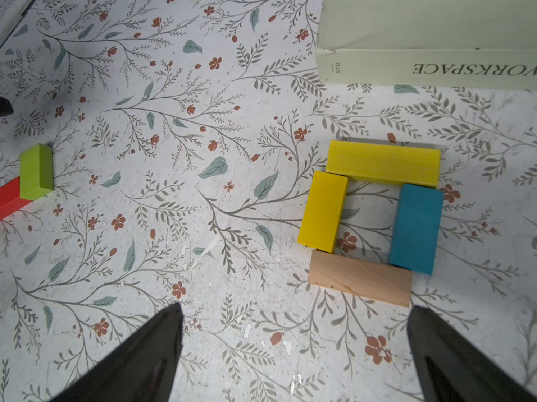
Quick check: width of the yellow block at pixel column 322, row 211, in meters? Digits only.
0.030

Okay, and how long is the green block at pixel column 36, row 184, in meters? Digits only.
0.065

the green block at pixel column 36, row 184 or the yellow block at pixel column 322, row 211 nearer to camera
yellow block

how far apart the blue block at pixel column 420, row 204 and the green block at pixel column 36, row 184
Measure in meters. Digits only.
0.416

